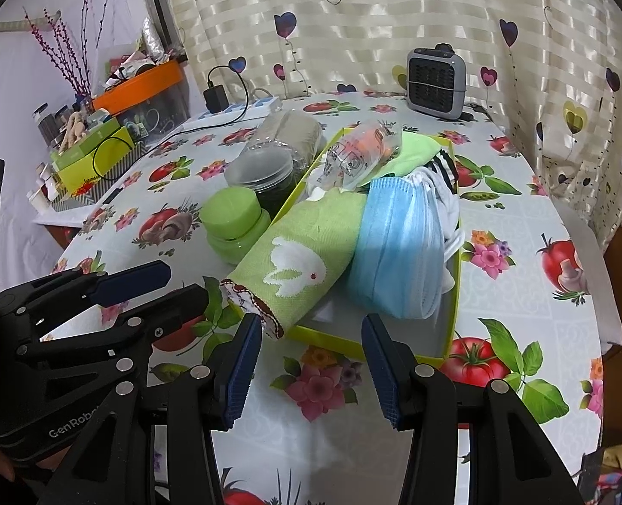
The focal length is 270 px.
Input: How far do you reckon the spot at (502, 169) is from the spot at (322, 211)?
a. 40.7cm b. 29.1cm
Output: b
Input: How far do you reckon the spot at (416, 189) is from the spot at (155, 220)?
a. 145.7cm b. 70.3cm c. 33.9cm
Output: c
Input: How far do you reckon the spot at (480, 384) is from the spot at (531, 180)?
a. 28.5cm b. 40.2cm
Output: a
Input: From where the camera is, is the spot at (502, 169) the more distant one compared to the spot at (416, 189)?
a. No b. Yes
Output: b
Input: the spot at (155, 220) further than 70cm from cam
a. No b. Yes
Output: a
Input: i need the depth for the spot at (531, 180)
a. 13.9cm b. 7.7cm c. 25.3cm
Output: c
